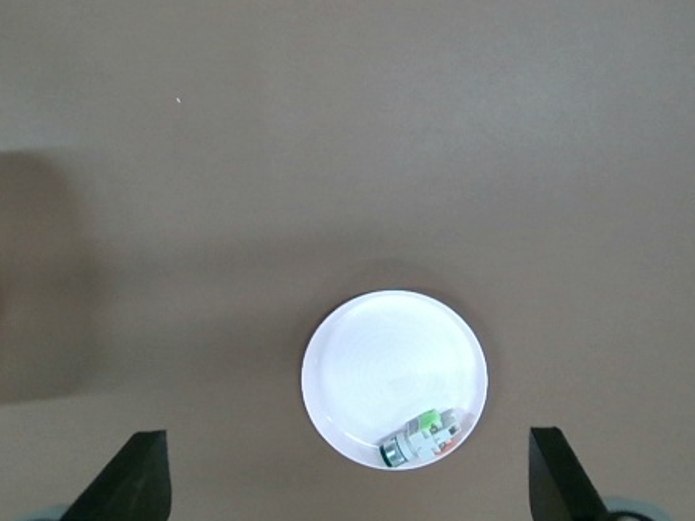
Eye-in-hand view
Q1. Compute the norm of the vector from pixel column 691, row 433 to pixel column 354, row 262. Answer in inches.
A1. 15.2

Q2. Please tell me the depth of pixel column 691, row 433 as seen from the camera. Answer in inches.
A2. 24.2

Q3. Where along the depth axis is pixel column 251, row 512, counting from the camera in inches?
A3. 26.3

Q4. Camera-to-pixel column 646, row 316 range in inches?
A4. 23.6

Q5. Pixel column 56, row 160: less than 16 inches from camera?
A5. No

Q6. Along the viewing direction, how far away is pixel column 297, row 346 in inches?
A6. 25.0

Q7. How far does the camera sit from pixel column 24, row 341 in inches?
A7. 26.0

Q8. distance pixel column 297, row 346 and pixel column 56, row 160
Answer in inches.
A8. 12.1

